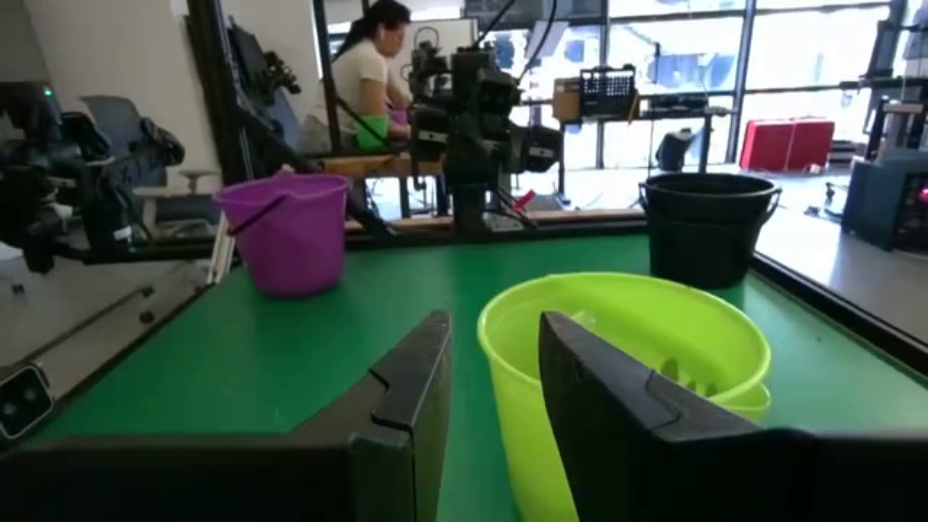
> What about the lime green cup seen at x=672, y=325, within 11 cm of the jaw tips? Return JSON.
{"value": false}
